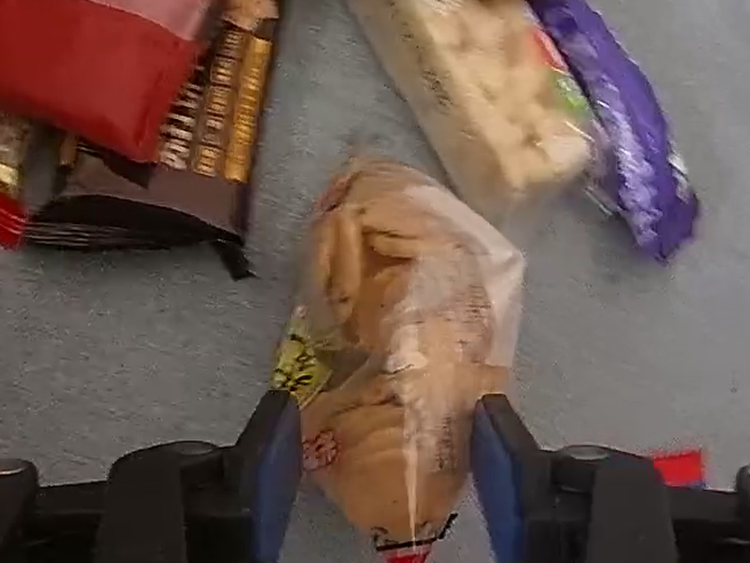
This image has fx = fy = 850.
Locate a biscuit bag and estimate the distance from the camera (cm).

(409, 311), 14.6 centimeters

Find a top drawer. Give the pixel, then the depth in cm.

no top drawer visible

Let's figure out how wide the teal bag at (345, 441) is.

not in the image

